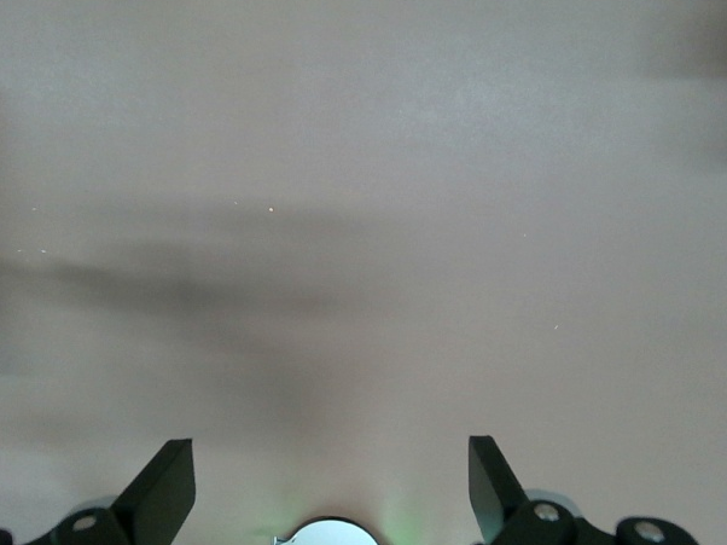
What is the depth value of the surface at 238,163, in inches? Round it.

Approx. 22 inches.

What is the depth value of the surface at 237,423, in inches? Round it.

Approx. 26 inches.

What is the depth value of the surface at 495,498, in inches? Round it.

Approx. 5 inches.

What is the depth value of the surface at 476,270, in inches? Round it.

Approx. 23 inches.

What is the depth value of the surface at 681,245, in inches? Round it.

Approx. 22 inches.

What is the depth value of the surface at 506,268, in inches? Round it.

Approx. 23 inches.

